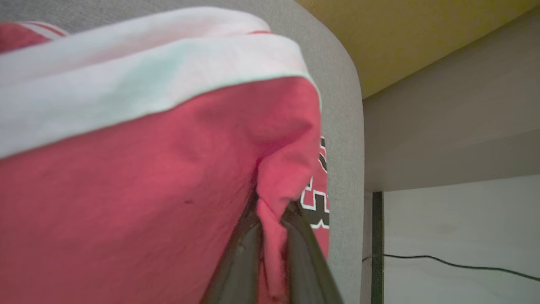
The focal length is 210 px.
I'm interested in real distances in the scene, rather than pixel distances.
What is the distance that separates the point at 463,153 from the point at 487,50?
0.624 feet

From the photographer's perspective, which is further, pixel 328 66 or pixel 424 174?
pixel 424 174

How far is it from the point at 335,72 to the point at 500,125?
1.016 feet

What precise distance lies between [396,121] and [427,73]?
0.371 feet

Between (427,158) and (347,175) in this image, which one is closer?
(347,175)

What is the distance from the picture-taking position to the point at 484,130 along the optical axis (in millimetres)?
352

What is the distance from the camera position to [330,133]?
25.5cm

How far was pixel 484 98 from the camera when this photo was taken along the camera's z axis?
0.351 m

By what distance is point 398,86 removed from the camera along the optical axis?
19.15 inches

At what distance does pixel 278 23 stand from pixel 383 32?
0.771ft

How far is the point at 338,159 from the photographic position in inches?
9.83

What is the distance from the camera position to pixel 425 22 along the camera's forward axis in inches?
13.24

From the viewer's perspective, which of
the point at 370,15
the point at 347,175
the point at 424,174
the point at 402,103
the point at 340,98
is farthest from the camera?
the point at 424,174

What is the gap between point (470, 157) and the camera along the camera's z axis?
1.366ft

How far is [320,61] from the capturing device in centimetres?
28.0

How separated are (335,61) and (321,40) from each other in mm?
36

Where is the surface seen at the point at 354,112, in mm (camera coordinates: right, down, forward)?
(122, -82, 302)

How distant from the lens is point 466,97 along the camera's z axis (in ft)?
1.218

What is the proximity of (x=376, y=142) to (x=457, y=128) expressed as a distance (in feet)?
0.552

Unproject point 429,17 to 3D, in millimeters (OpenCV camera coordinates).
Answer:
(263, -250, 327)

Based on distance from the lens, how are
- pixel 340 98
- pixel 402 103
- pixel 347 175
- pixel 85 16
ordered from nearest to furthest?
pixel 85 16
pixel 347 175
pixel 340 98
pixel 402 103

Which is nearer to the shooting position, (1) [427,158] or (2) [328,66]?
(2) [328,66]

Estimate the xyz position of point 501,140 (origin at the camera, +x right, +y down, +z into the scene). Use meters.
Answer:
(0.402, -0.049, 0.340)
